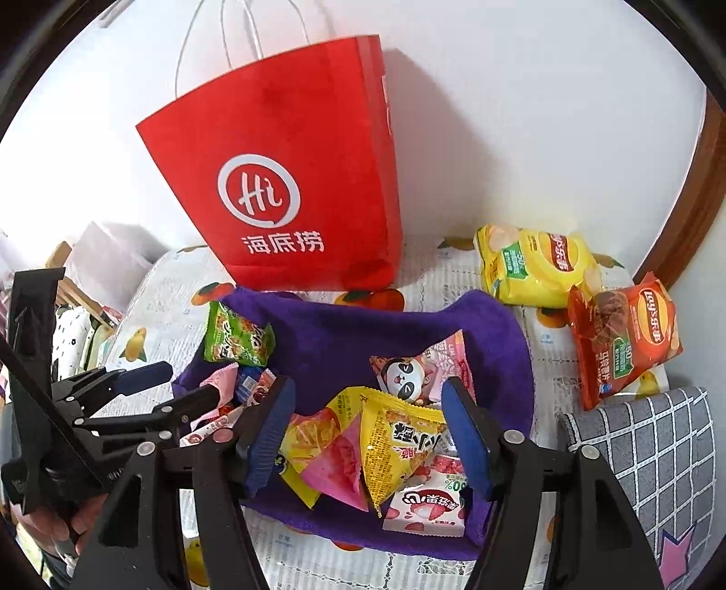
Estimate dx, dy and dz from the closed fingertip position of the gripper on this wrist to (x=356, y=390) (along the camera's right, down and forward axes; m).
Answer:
(-0.011, 0.031, 0.098)

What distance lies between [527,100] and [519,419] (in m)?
0.316

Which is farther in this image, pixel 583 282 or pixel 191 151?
pixel 583 282

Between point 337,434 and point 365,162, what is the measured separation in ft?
0.690

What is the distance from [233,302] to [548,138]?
0.426 m

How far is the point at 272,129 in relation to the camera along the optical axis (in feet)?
0.555

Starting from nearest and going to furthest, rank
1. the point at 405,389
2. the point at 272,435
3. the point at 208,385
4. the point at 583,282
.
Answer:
1. the point at 272,435
2. the point at 208,385
3. the point at 405,389
4. the point at 583,282

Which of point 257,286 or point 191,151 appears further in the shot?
point 257,286

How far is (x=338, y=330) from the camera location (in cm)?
28.9

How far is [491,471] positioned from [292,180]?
23.3 cm

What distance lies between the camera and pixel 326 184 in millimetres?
212

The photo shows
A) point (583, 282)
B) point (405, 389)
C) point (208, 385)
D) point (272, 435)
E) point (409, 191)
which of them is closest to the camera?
point (272, 435)

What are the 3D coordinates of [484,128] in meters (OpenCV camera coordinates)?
(0.129, -0.199, 0.242)

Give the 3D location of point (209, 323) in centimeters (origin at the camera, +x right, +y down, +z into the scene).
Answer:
(-17.2, 1.6, 26.7)

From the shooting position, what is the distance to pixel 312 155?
189 millimetres

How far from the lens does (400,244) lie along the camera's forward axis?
0.349m

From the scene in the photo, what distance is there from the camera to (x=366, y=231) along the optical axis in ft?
0.830

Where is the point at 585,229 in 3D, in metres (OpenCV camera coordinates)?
(0.326, -0.119, 0.312)

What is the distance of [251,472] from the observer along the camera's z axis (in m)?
0.065

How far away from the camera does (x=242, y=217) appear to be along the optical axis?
25.0 centimetres

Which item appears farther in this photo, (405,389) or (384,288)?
(384,288)

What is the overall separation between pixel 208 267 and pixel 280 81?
14.31 inches

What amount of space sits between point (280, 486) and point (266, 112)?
307 millimetres

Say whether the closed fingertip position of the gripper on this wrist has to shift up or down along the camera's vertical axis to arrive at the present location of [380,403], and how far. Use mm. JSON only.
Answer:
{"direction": "down", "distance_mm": 31}

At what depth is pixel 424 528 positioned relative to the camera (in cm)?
17.2

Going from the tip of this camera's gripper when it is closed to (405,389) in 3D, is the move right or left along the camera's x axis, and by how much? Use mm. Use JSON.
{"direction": "right", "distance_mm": 28}

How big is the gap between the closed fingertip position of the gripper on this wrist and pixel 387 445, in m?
0.066
